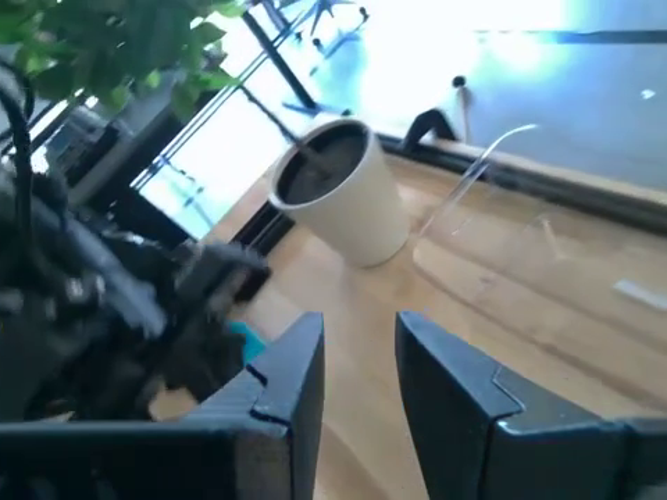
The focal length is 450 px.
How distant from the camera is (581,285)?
0.40 meters

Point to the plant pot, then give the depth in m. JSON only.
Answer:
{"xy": [345, 188], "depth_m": 0.443}

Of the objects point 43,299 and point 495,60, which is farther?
point 495,60

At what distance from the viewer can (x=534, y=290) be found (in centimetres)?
42.3

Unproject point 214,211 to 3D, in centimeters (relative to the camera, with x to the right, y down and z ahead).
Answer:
(-75.1, -24.1, 282.2)

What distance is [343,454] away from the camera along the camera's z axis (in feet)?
1.40

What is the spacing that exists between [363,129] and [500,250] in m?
0.19

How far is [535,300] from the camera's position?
417 mm

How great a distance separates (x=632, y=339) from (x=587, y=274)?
0.07 m

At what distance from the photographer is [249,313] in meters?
0.62

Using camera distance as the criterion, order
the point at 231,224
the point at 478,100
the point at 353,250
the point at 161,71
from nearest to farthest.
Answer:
the point at 161,71 → the point at 353,250 → the point at 231,224 → the point at 478,100

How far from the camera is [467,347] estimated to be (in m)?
0.08

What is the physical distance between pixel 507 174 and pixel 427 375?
0.47m

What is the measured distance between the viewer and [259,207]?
29.42 inches

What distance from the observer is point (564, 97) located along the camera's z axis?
1.85 m

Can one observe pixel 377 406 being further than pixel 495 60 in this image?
No

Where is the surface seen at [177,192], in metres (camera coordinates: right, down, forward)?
(-1.159, -0.427, 3.298)

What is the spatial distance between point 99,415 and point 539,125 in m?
1.97
